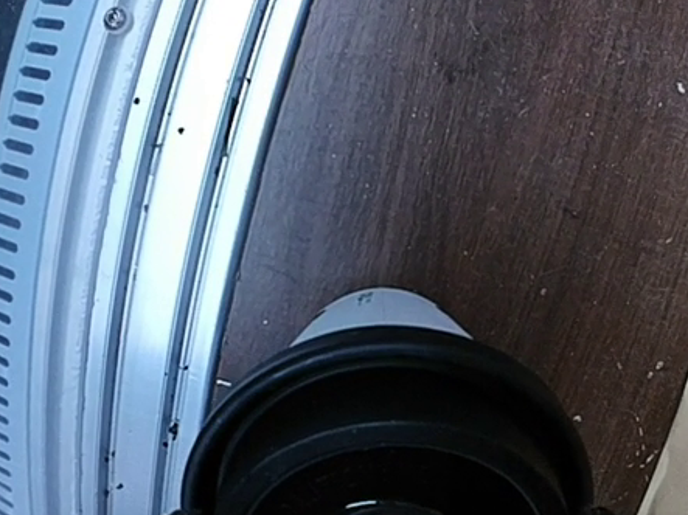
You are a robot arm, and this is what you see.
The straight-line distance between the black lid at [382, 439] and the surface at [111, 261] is 6.4 inches.
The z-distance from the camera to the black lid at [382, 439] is 3.2 inches.
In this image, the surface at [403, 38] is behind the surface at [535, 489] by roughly 4.1 inches.
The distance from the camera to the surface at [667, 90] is 7.2 inches.
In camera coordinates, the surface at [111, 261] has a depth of 8.1 inches.
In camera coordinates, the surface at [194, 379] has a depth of 8.3 inches.
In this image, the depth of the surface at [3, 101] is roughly 7.7 inches.
